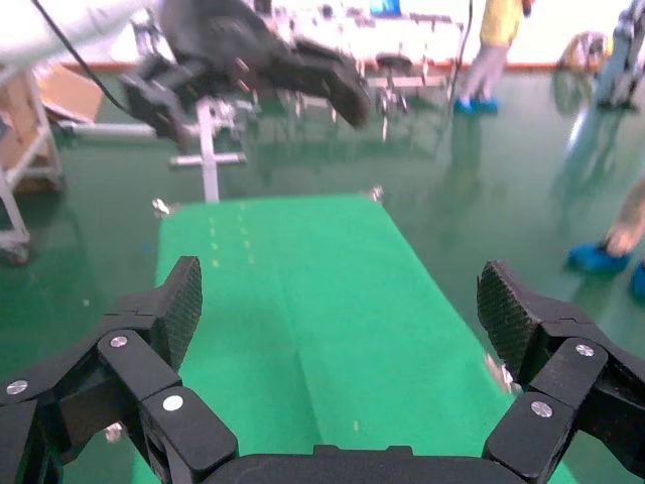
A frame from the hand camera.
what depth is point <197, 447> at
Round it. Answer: Somewhere near 7cm.
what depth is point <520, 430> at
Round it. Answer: Somewhere near 8cm.
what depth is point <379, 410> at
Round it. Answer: Somewhere near 70cm.
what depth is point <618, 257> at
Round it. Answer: Somewhere near 194cm.
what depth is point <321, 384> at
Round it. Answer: Somewhere near 74cm.
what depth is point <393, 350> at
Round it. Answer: Somewhere near 80cm.
